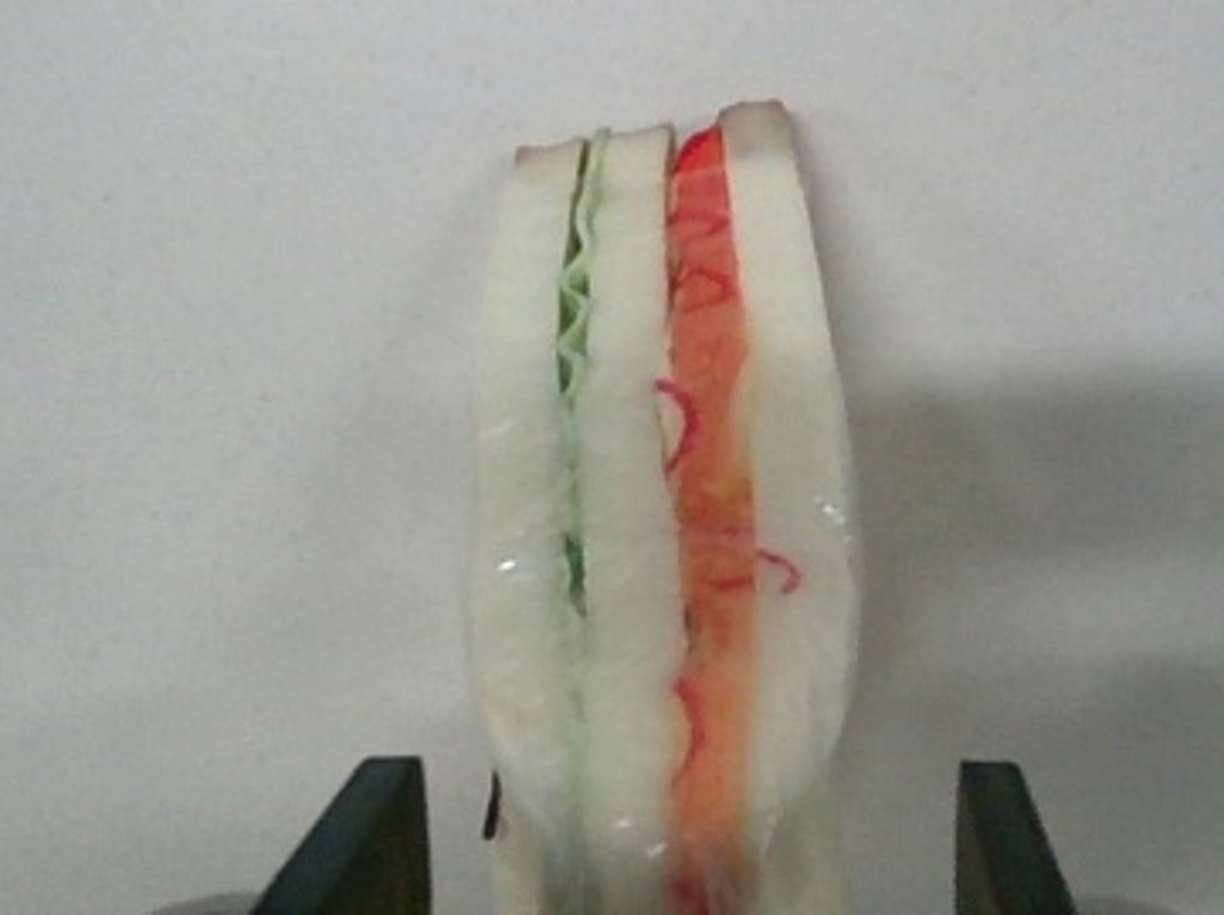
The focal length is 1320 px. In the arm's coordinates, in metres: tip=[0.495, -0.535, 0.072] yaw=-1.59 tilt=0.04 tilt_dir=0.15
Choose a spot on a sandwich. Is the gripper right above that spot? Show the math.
Sandwich: at (669, 611)
Where the gripper would land: (698, 811)
Offset right in the image ≈ -0.003 m
Offset up in the image ≈ 0.027 m
Image right, in the arm's axes = (cos(yaw), sin(yaw)) = (cos(-1.59), sin(-1.59)) = (-0.019, -1.000)
Image up, in the arm's axes = (-sin(yaw), cos(yaw)) = (1.000, -0.019)
Move = offset right · image right + offset up · image up = -0.003 · (-0.019, -1.000) + 0.027 · (1.000, -0.019) = (0.027, 0.002) m
Goal = tip + move = (0.495, -0.535) + (0.027, 0.002) = (0.522, -0.533) m
Length of the move = √(0.027² + 0.002²) = 0.027 m
Lined up (within 0.02 m)? 0.027 ≥ 0.02, so no
